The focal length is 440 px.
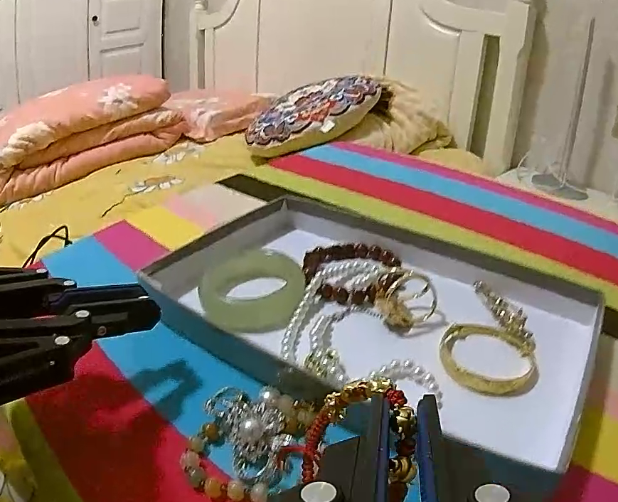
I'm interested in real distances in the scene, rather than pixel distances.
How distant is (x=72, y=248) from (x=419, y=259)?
35.7 centimetres

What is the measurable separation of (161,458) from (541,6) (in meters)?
1.279

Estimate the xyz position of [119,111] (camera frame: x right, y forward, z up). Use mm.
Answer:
(-619, 1261, 449)

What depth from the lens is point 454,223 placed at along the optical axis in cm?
43.5

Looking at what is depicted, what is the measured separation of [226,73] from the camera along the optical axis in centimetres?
189.7

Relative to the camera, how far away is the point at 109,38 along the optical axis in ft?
6.673

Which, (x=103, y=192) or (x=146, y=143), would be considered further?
(x=146, y=143)

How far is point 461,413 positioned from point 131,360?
211mm

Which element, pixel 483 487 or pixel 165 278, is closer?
pixel 483 487

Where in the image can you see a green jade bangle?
(251, 291)

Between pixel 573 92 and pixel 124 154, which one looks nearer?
pixel 573 92

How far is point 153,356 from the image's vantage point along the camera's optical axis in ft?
0.900

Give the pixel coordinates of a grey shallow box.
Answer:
(577,394)

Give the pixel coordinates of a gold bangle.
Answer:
[486,365]

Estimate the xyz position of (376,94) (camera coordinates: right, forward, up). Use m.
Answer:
(0.164, 1.106, 0.419)

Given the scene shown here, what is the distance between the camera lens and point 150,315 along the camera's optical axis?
9.27 inches

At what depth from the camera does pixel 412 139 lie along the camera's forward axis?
114.4 cm

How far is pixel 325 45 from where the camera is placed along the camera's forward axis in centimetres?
146.0

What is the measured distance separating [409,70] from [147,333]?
1.225 m

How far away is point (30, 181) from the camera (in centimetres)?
108.3
